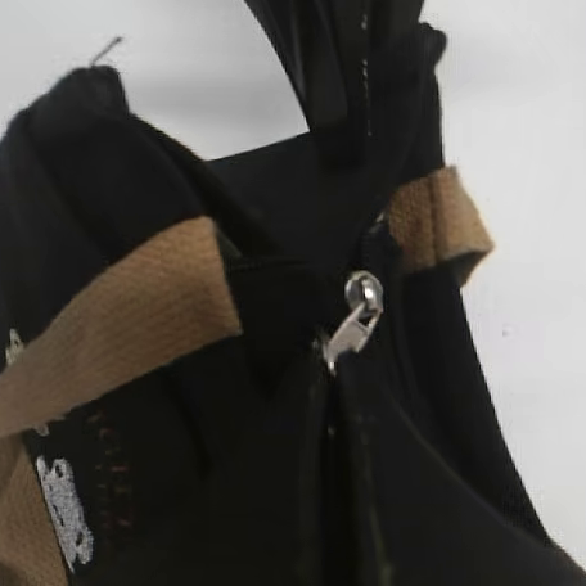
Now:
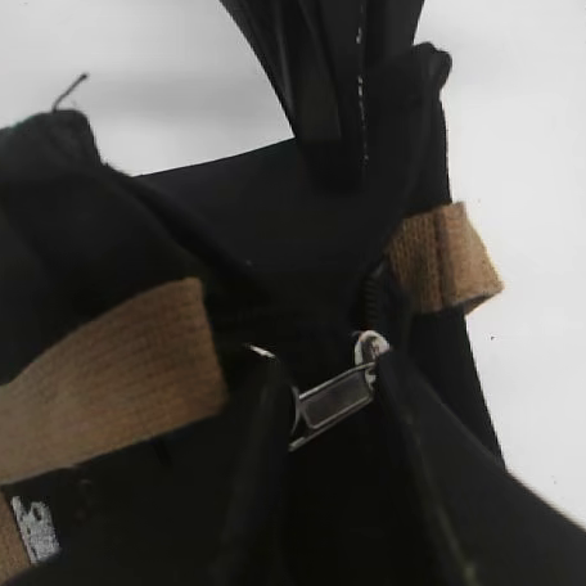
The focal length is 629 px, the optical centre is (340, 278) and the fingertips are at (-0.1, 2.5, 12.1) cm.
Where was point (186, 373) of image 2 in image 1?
[201, 300]
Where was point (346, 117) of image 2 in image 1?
[351, 96]
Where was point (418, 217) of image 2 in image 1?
[414, 183]
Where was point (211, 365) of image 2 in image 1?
[223, 292]
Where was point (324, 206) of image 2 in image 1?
[332, 182]
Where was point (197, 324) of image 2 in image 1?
[210, 257]
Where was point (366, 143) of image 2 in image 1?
[370, 120]
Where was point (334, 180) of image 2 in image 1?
[343, 159]
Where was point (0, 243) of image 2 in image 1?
[35, 195]
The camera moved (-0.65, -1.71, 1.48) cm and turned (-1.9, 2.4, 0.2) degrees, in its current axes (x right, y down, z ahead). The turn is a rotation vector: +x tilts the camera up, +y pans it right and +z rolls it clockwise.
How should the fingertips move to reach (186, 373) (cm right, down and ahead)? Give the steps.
Match in image 1: (201, 300)
Lens distortion: small
Corrected for the turn = (201, 300) rotated by (1.9, -2.4, -0.2) degrees = (173, 280)
Shift in y = 280 − 373 = -93 px
Pixels from centre = 280 − 278 = 2 px
Depth = (focal length × move down − pixels from centre × move ahead) ÷ shift = (629 × (-1.71) − 2 × 1.48) ÷ (-93) = (-1075.59 − 2.96) ÷ (-93) = -1078.55 ÷ (-93) = 11.6 cm
Right of the camera = (x − centre x) × depth ÷ focal length = (186 − 340) × 11.6 ÷ 629 = -2.8 cm
Down from the camera = (y − centre y) × depth ÷ focal length = (373 − 278) × 11.6 ÷ 629 = 1.8 cm
Offset = (right, down, depth) − fingertips = (-2.8, 1.8, 11.6) − (-0.1, 2.5, 12.1) = (-2.7, -0.7, -0.5) cm
Between the fingers? maybe
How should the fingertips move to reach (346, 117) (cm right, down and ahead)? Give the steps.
Match in image 1: (351, 96)
Lens distortion: small
Corrected for the turn = (351, 96) rotated by (1.9, -2.4, -0.2) degrees = (324, 73)
Shift in y = 73 − 117 = -44 px
Pixels from centre = 73 − 278 = -205 px
Depth = (focal length × move down − pixels from centre × move ahead) ÷ shift = (629 × (-1.71) − (-205) × 1.48) ÷ (-44) = (-1075.59 − (-303.4)) ÷ (-44) = -772.19 ÷ (-44) = 17.5 cm
Right of the camera = (x − centre x) × depth ÷ focal length = (346 − 340) × 17.5 ÷ 629 = 0.2 cm
Down from the camera = (y − centre y) × depth ÷ focal length = (117 − 278) × 17.5 ÷ 629 = -4.5 cm
Offset = (right, down, depth) − fingertips = (0.2, -4.5, 17.5) − (-0.1, 2.5, 12.1) = (0.3, -7.0, 5.4) cm
Between the fingers? no
